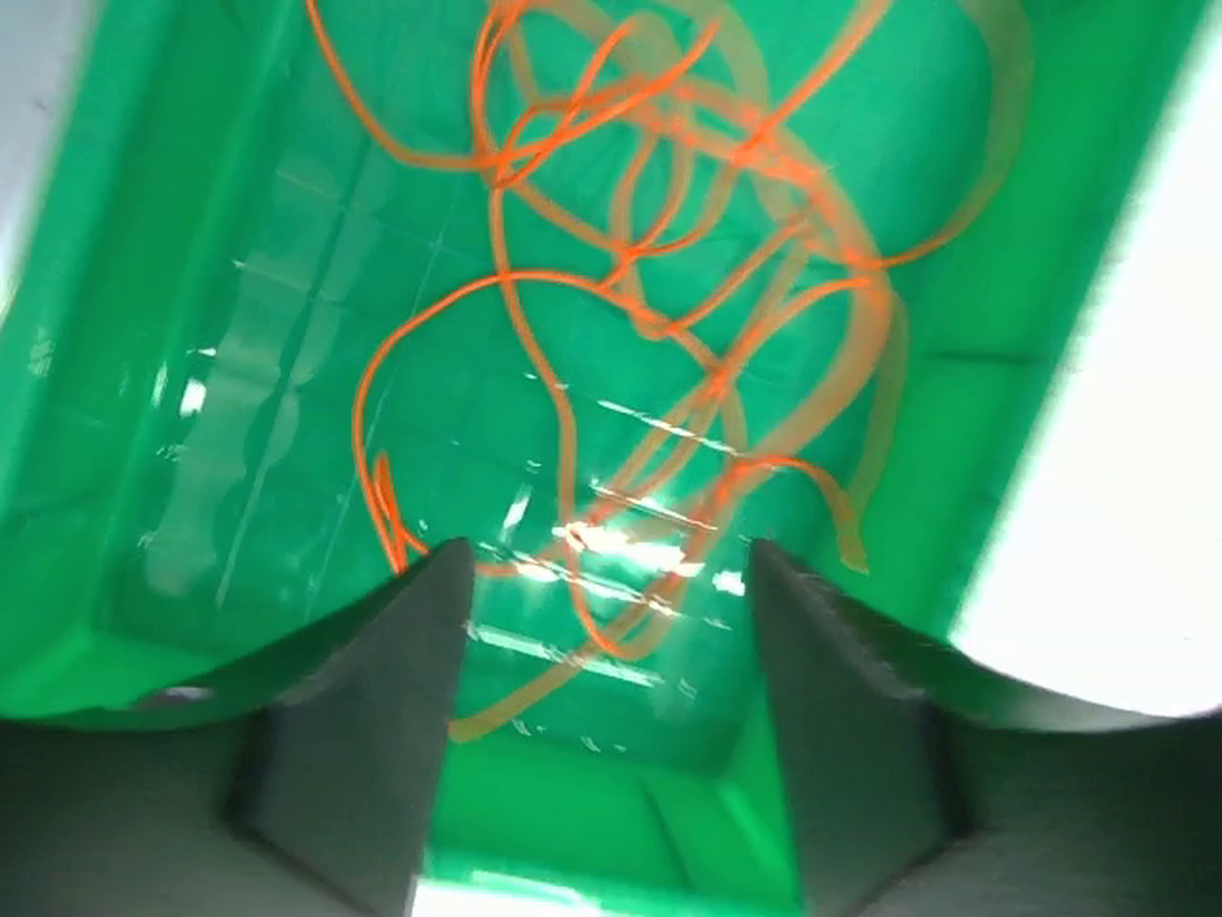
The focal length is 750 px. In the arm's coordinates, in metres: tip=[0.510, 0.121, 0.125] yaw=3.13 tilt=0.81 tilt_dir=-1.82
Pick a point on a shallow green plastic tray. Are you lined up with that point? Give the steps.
Shallow green plastic tray: pixel (231, 247)
Where the gripper would land if it went straight down: (538, 490)
Offset right in the picture ≈ -0.088 m
Offset up in the picture ≈ 0.074 m
Picture right, in the arm's axes = (cos(yaw), sin(yaw)) = (cos(3.13), sin(3.13)) = (-1.000, 0.012)
Picture up, in the arm's axes = (-sin(yaw), cos(yaw)) = (-0.012, -1.000)
Move = offset right × picture right + offset up × picture up = -0.088 × (-1.000, 0.012) + 0.074 × (-0.012, -1.000) = (0.087, -0.075) m
Target = tip + move = (0.510, 0.121) + (0.087, -0.075) = (0.597, 0.046) m
Length of the move = √(0.087² + (-0.075)²) = 0.115 m
Lined up (within 0.02 m)? 0.115 ≥ 0.02, so no
